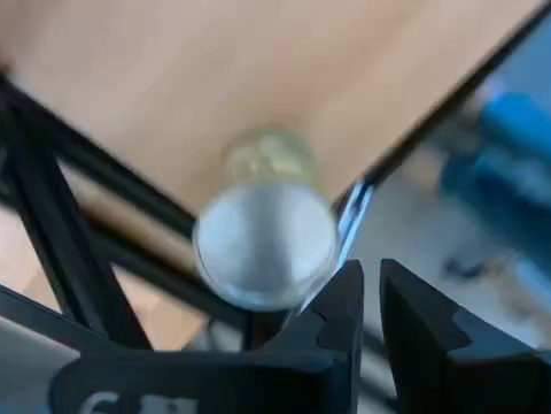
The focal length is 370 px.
what depth is the blurred can at
I'd estimate 17.3 centimeters.

Determine whether the blurred can is narrower than 3 centimeters. Answer yes or no.
No

